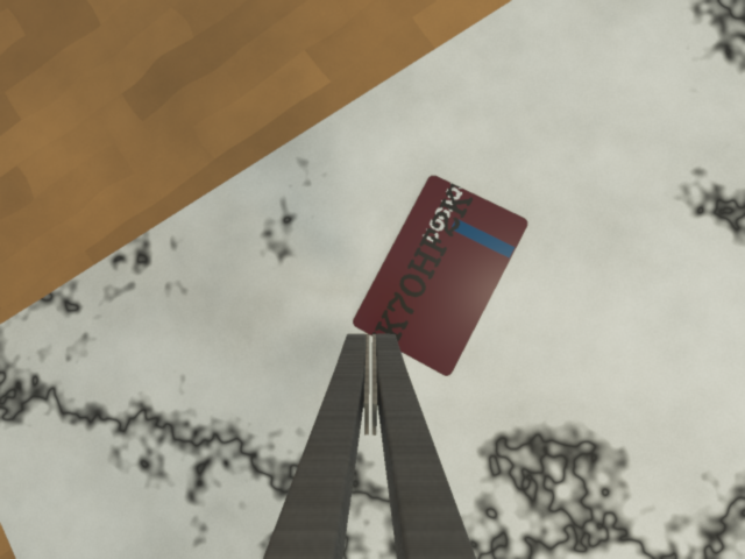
Lateral shift needed to align the end effector with the card?
Answer: 3.4 centimetres right
If we only count the gripper's forward direction, how far is the card from the fingertips?
Answer: About 4.7 centimetres
how far do I still have to push forward to be even with the surface at (49, 94)
Answer: About 10.8 centimetres
